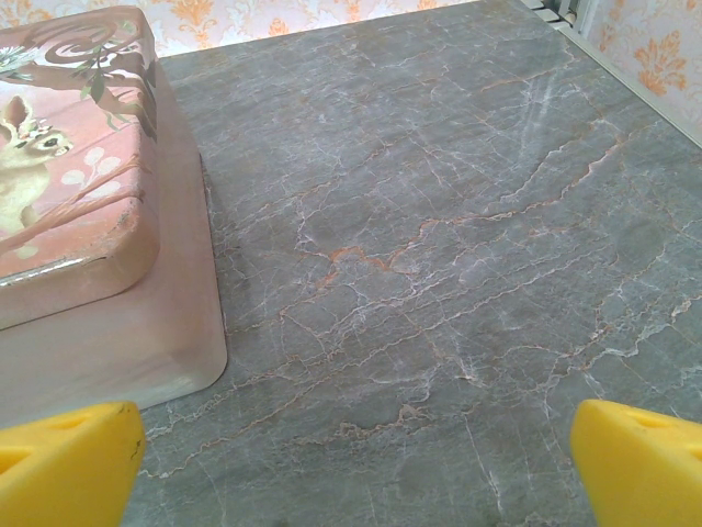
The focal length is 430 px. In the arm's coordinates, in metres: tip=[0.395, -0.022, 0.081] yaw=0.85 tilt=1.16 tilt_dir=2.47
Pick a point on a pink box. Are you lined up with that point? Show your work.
Pink box: pixel (99, 242)
Where the gripper would land if it went straight down: (377, 491)
Gap right in the image ≈ -0.064 m
Gap up in the image ≈ 0.040 m
Image right, in the arm's axes = (cos(yaw), sin(yaw)) = (cos(0.85), sin(0.85)) = (0.660, 0.751)
Image up, in the arm's axes = (-sin(yaw), cos(yaw)) = (-0.751, 0.660)
Move = gap right * image right + gap up * image up = -0.064 * (0.660, 0.751) + 0.040 * (-0.751, 0.660) = (-0.072, -0.022) m
Goal = tip + move = (0.395, -0.022) + (-0.072, -0.022) = (0.323, -0.044) m
Length of the move = sqrt((-0.072)^2 + (-0.022)^2) = 0.075 m
Lined up (within 0.02 m)? 0.075 >= 0.02, so no
